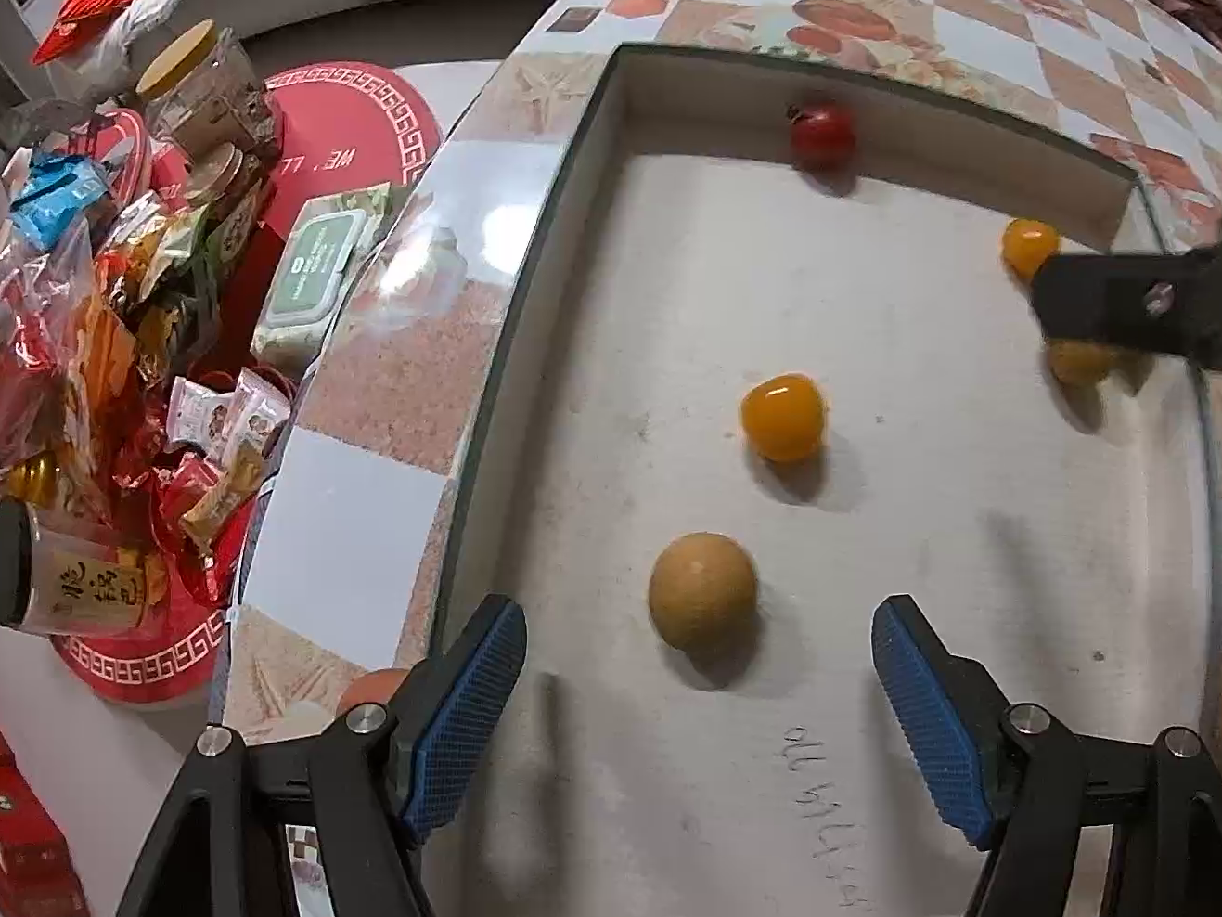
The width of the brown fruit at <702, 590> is 2.5cm.
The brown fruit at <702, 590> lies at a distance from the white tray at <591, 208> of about 12.9cm.
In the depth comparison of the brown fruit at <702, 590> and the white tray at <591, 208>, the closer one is the brown fruit.
